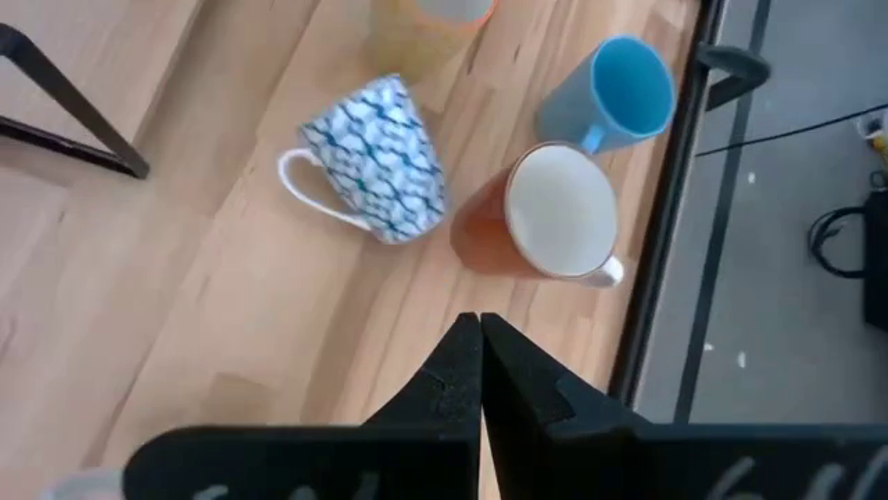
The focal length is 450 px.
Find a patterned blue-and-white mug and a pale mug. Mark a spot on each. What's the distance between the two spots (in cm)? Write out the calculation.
Patterned blue-and-white mug: pixel (371, 150), depth ~ 28.7 cm
Pale mug: pixel (534, 224), depth ~ 30.1 cm
Gap in the image plane ~ 11.6 cm
Depth gap = 30.1 - 28.7 = 1.4 cm
Distance = sqrt(gap in the image plane**2 + depth gap**2) = sqrt(11.6**2 + 1.4**2) = 11.7 cm
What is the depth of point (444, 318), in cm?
39.5
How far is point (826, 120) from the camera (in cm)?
203.0
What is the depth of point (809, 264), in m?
1.871
